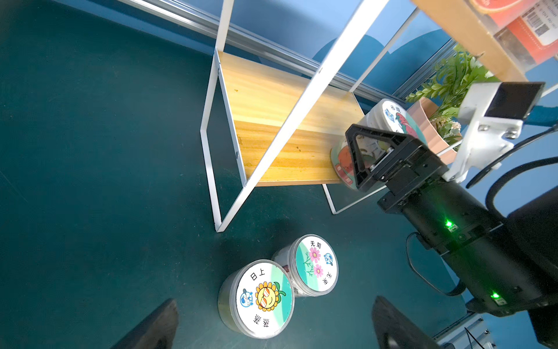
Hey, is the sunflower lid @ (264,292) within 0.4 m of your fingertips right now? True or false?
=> True.
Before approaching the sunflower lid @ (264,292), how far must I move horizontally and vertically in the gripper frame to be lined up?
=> Left by 0.014 m and down by 0.126 m.
